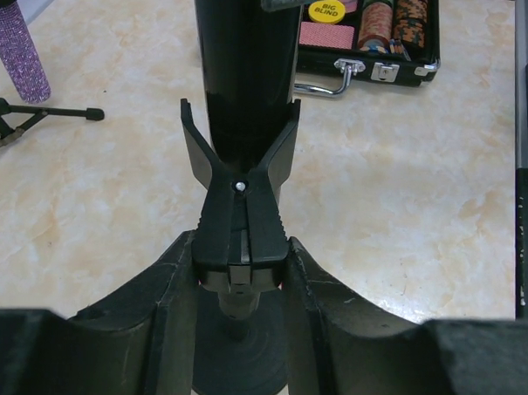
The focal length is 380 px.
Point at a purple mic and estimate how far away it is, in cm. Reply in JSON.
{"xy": [3, 20], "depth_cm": 37.5}
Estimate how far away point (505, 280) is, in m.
0.34
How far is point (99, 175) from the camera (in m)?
0.43
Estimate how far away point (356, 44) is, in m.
0.49
